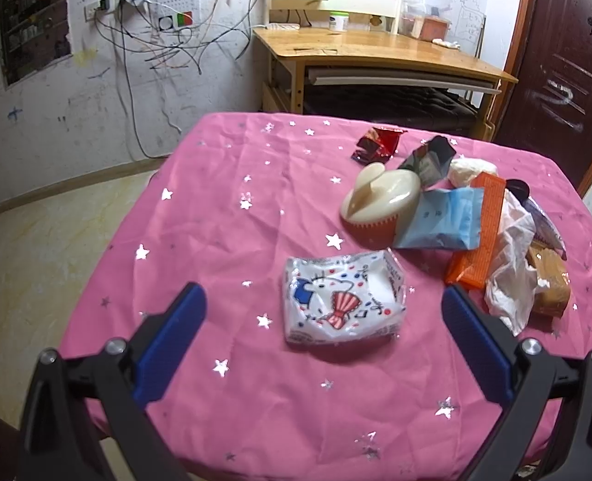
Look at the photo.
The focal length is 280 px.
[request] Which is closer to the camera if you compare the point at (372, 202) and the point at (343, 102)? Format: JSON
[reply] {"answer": "point at (372, 202)"}
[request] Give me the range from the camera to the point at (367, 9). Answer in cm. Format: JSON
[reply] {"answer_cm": 113.3}
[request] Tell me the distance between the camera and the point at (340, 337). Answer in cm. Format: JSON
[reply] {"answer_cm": 15.7}
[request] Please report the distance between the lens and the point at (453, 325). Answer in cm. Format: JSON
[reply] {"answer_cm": 9.6}
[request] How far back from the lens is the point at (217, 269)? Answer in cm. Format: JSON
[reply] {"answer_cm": 20.8}
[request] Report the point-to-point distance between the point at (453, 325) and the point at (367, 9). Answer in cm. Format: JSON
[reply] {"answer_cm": 167.4}
